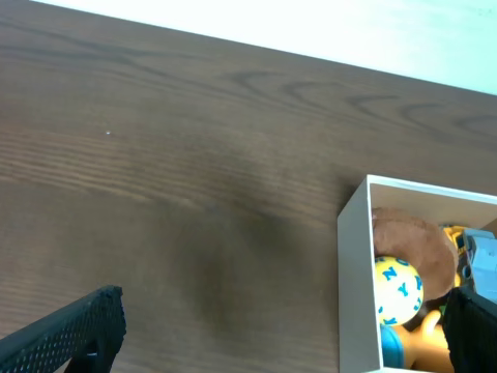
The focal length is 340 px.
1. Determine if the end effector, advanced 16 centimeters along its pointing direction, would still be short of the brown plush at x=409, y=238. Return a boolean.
True
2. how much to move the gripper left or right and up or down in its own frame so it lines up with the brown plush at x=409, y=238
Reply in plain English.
The alignment correction needed for the brown plush at x=409, y=238 in the gripper's frame is 133 millimeters to the right and 127 millimeters down.
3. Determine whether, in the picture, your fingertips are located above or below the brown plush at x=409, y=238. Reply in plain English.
The fingertips appear below the brown plush at x=409, y=238 in the picture.
